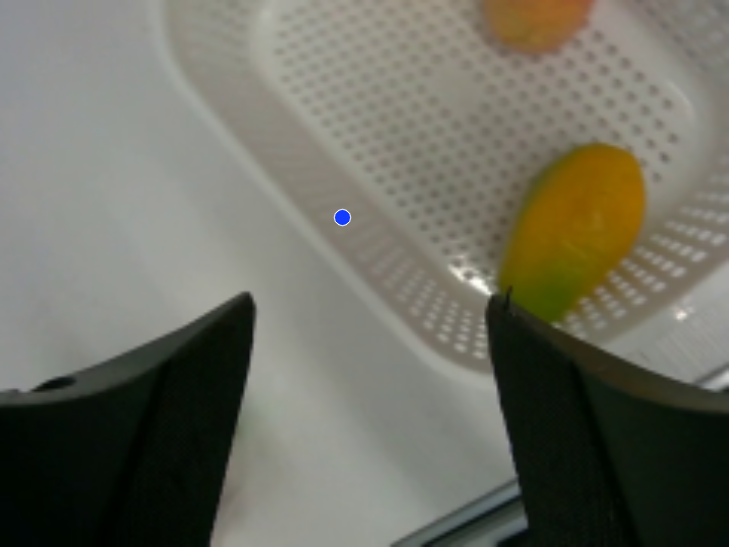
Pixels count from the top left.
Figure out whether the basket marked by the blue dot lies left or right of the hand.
left
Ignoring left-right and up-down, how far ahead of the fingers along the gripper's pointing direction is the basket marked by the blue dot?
about 139 mm
